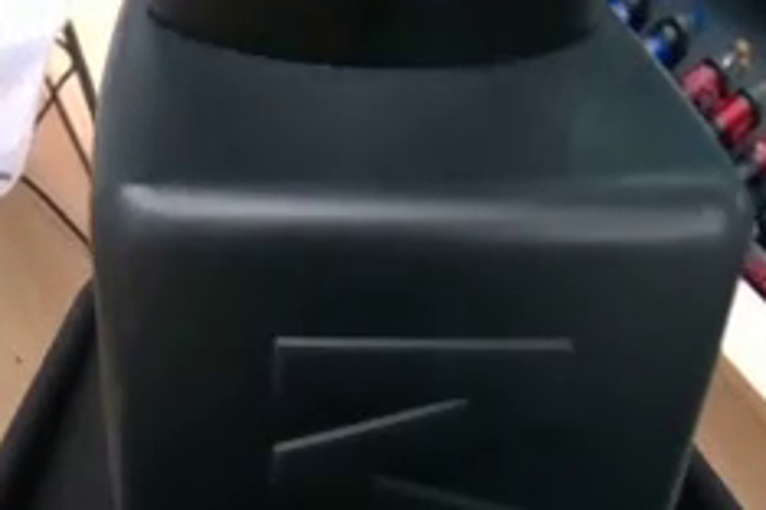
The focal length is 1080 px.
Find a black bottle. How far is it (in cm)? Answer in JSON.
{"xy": [417, 171], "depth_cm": 5.8}
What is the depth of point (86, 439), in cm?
9.5
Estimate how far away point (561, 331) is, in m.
0.059
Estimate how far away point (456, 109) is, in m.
0.062
